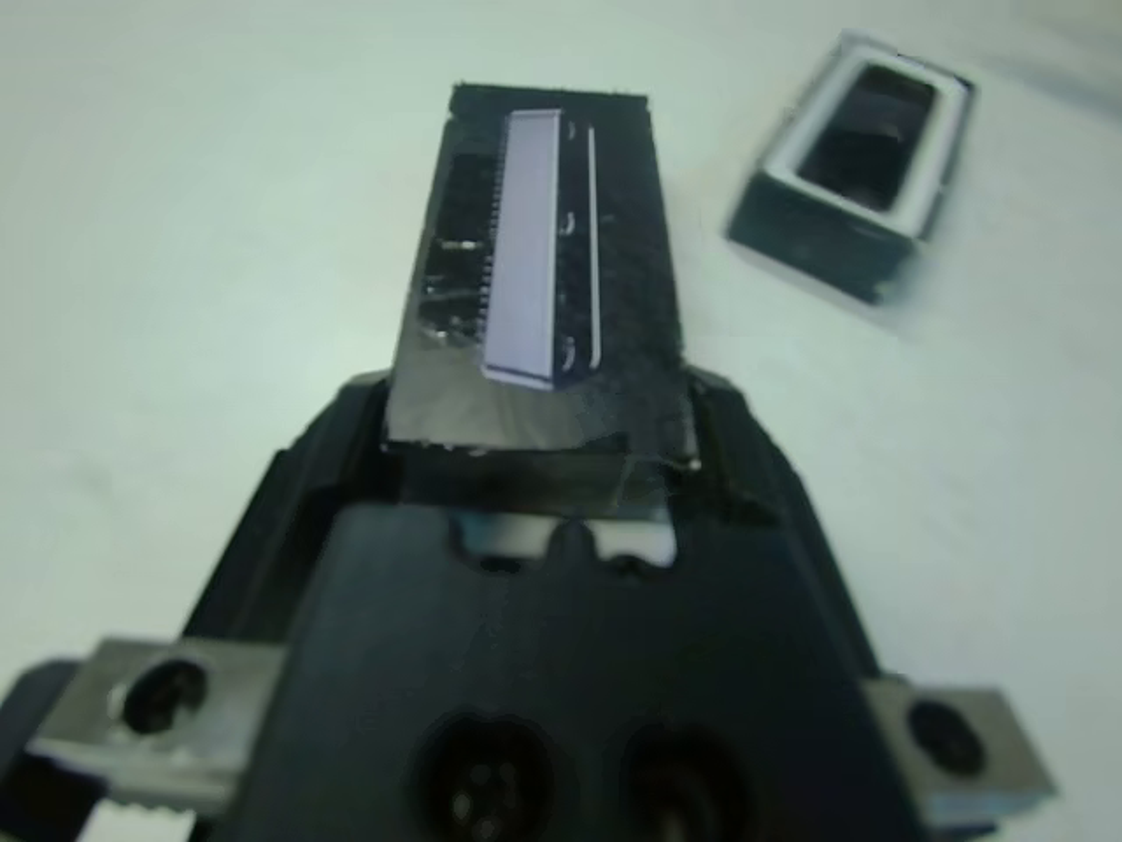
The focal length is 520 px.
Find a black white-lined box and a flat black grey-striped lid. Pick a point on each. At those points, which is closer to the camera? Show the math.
Black white-lined box: at (854, 160), depth: about 15.0 cm
Flat black grey-striped lid: at (542, 262), depth: about 10.5 cm
Comparison: 10.5 < 15.0
Closer: flat black grey-striped lid
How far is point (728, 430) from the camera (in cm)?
8.7
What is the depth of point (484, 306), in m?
0.10
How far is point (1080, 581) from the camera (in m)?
0.12
